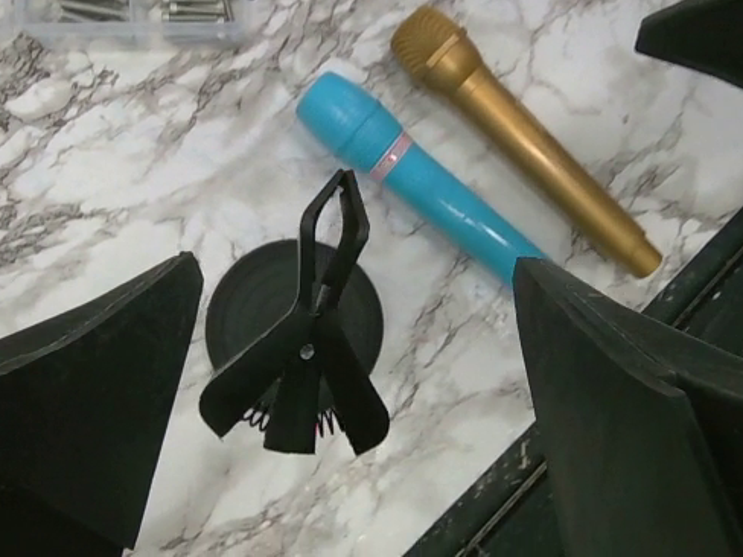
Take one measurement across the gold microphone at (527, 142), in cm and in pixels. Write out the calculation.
Actual size ≈ 23.1 cm
Edge pixels: (405, 20), (654, 269)
Size in the image = √((654 - 405)² + (269 - 20)²) = 352 px
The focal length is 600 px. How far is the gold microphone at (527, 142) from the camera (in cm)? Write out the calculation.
Depth = focal length · actual size / size in the image = 600 · 23.1 / 352 = 39.4 cm
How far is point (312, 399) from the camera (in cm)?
15.9
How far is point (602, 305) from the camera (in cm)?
10.7
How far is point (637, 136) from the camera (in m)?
0.437
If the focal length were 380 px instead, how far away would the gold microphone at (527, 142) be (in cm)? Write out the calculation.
Depth = focal length · actual size / size in the image = 380 · 23.1 / 352 = 24.9 cm
